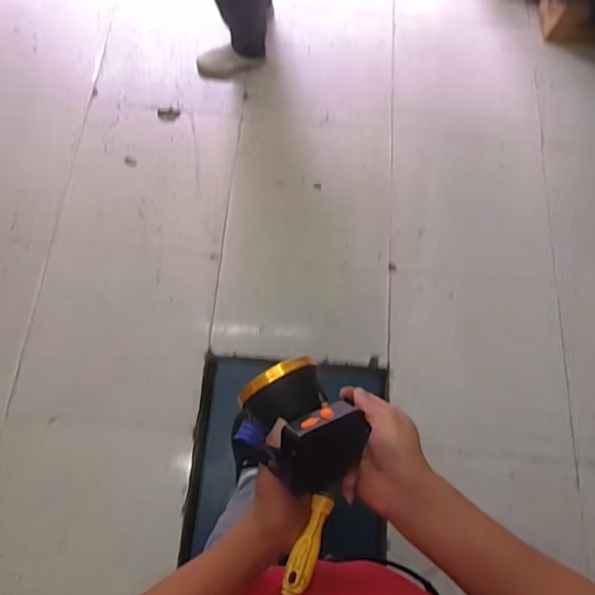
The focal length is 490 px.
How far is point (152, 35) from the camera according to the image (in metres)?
2.157

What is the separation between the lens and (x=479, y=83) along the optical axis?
2.101 metres

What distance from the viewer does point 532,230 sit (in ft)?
6.263

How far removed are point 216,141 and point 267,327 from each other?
818 millimetres

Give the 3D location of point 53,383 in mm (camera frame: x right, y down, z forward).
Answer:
(-859, 303, 1713)

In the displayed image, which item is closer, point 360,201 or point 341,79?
point 360,201

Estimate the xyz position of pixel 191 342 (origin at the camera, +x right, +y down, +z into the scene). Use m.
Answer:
(-0.371, 0.159, 1.708)

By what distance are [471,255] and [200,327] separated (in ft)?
3.656

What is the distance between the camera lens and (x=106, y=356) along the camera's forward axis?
5.686 ft

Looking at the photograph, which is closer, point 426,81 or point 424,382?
point 424,382

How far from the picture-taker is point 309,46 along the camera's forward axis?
2130 millimetres

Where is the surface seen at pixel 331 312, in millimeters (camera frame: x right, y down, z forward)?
(123, 55, 1743)

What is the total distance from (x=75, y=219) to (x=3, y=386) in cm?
65.9

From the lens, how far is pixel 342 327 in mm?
1735

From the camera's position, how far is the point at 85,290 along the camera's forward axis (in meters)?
1.802

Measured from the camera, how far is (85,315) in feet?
5.831

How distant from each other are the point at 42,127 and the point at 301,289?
1270mm

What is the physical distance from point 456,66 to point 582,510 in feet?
6.006

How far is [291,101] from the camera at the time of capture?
79.78 inches

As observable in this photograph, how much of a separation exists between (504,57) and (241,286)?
1.569 meters

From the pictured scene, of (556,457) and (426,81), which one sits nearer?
(556,457)
